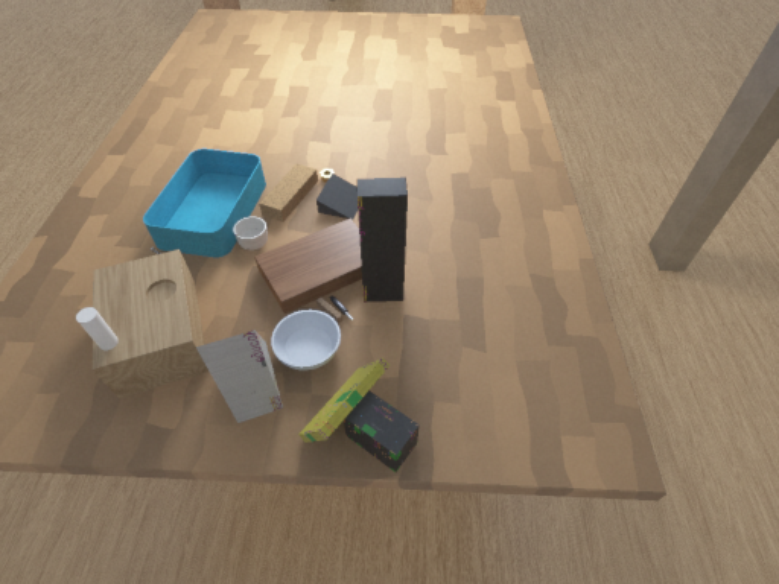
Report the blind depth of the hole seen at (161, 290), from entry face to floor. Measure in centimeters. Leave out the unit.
0.7
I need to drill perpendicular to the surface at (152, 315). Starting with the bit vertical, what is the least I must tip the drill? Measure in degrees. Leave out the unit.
0
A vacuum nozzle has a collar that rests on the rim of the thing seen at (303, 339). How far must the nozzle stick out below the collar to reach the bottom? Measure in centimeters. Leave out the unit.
2.5
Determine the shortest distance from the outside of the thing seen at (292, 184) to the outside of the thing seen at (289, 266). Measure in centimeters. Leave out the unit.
8.5
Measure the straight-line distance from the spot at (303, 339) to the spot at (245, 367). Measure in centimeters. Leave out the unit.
16.9
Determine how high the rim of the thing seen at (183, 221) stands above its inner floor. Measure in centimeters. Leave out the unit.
5.6
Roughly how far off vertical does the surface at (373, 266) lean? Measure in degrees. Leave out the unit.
0
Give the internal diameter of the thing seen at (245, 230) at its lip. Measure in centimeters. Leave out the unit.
5.2
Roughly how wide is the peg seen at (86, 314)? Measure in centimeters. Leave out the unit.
2.3
